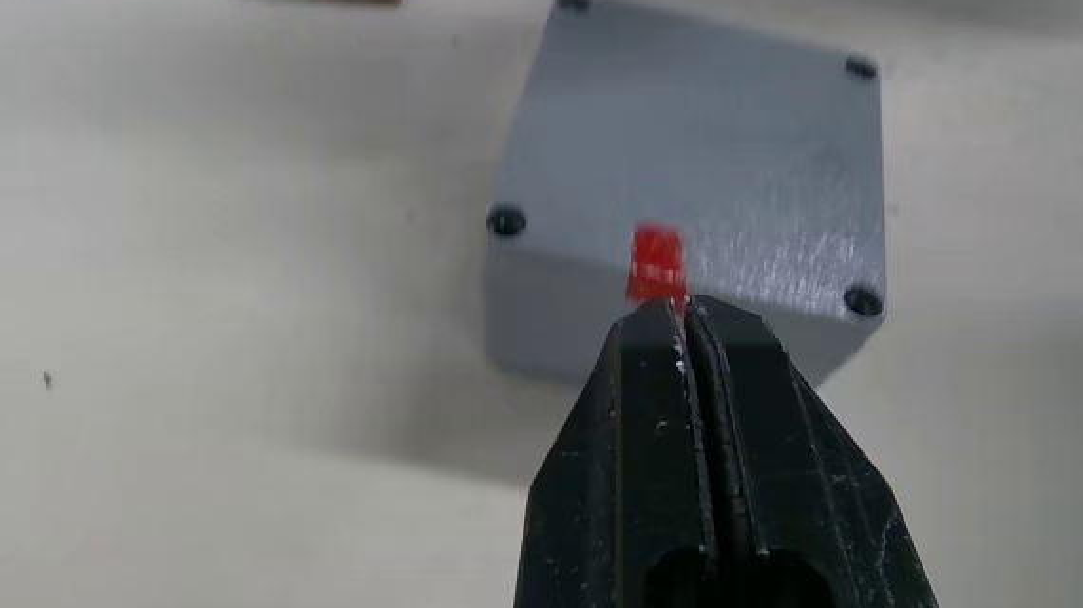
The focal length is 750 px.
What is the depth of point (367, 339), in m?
0.173
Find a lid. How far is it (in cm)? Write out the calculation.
Location: (713, 166)
Endpoints: (515, 119), (881, 206)
Size in the image = sqrt((881 - 515)**2 + (206 - 119)**2) = 376 px
Real size ~ 7.4 cm
Depth = focal length * real size / size in the image = 750 * 7.4 / 376 = 14.8 cm
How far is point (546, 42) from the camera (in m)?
0.158
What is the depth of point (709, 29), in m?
0.166
